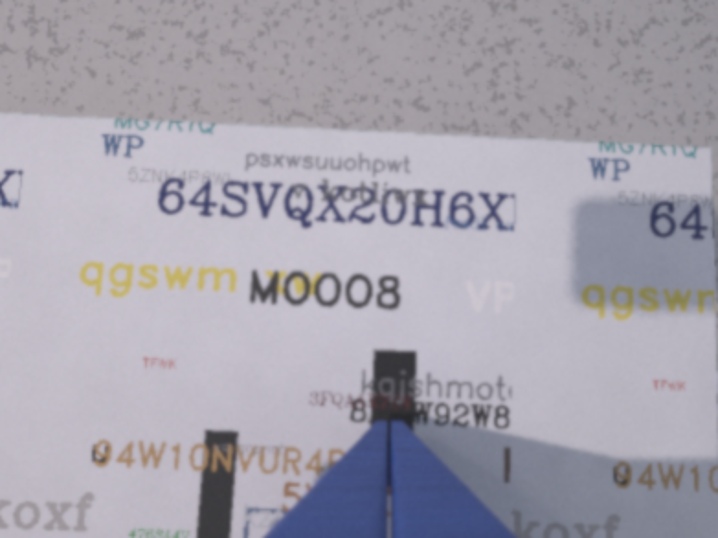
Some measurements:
Operator: i need the depth for the surface at (590, 366)
Measure in centimeters. Roughly is fine.
Robot: 13 cm.
Operator: distance the surface at (190, 0) and the surface at (665, 56)
Measure in centimeters. Roughly is fine.
Robot: 19 cm.
Operator: camera to the box located at (298, 320) distance pls
Measure in centimeters. Roughly is fine.
Robot: 13 cm.
Operator: If I drew a straight line from the box located at (298, 320) to the surface at (371, 103), how long would it be? Measure in centimeters. Roughly is fine.
Robot: 10 cm.
Operator: How far back is the surface at (371, 103) relative to the surface at (682, 325), as seen by the camera? Measure in centimeters. Roughly is fine.
Robot: 7 cm.
Operator: The surface at (190, 0) or the surface at (426, 269), farther from camera?
Robot: The surface at (190, 0).
Operator: Quick one: depth of the surface at (641, 33)? Measure in centimeters. Roughly is fine.
Robot: 19 cm.
Operator: What's the range from the camera to the surface at (665, 56)? Measure in centimeters. Roughly is fine.
Robot: 19 cm.
